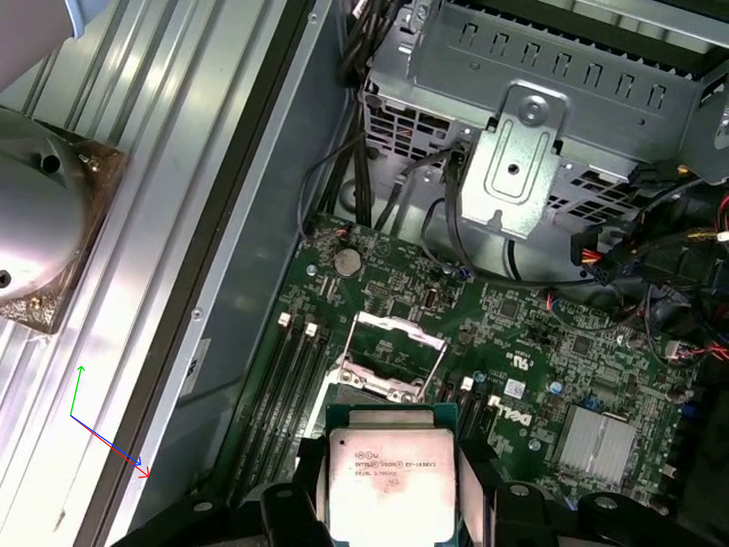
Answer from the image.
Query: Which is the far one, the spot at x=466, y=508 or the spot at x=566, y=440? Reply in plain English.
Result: The farther one is the spot at x=566, y=440.
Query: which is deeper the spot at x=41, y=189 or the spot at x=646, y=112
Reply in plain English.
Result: The spot at x=41, y=189 is further.
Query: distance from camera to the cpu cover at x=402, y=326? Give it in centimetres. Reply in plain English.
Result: Its depth is about 28.3 centimeters.
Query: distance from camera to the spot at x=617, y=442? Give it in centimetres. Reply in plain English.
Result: Maybe 31.2 centimeters.
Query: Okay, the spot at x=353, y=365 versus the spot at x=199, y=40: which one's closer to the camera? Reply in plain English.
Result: The spot at x=353, y=365 is closer.
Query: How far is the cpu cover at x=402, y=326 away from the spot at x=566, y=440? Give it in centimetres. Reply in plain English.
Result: About 14.8 centimeters apart.
